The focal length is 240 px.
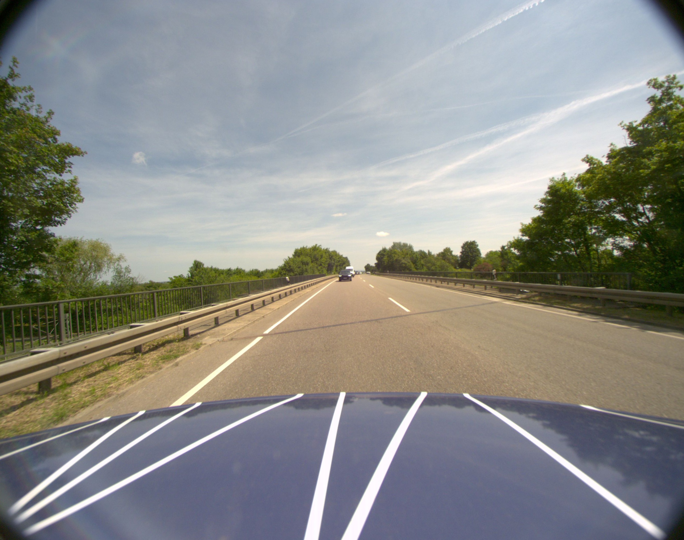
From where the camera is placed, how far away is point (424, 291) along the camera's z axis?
61.8 feet

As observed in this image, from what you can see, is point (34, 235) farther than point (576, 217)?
No

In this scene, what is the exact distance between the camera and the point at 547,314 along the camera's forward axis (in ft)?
28.4

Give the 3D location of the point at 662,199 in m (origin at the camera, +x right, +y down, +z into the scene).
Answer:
(10.69, -2.43, 8.04)

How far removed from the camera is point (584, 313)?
314 inches

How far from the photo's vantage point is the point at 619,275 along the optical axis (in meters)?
10.4

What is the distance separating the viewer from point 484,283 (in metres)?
15.7

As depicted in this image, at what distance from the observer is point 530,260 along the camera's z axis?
46.3ft

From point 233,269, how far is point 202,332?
203 ft

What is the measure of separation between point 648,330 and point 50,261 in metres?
17.1

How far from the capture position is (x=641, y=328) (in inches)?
242

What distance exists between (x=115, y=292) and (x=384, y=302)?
42.1 m

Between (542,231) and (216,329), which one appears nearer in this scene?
(216,329)

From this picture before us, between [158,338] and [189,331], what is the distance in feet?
2.57

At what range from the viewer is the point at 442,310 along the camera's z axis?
10096 mm

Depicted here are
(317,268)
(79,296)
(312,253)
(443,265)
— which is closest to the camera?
(79,296)

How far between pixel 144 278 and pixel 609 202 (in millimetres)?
49546

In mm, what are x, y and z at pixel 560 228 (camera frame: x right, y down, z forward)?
(11689, -2375, 12951)

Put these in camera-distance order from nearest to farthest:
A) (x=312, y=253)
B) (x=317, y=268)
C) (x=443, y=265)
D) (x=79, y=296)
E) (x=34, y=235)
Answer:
(x=34, y=235) → (x=79, y=296) → (x=317, y=268) → (x=312, y=253) → (x=443, y=265)

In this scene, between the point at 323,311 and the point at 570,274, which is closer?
the point at 323,311

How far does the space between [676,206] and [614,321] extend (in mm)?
5282

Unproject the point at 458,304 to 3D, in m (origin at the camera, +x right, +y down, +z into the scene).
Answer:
(5.53, 1.55, 11.55)

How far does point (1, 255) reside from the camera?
5494mm
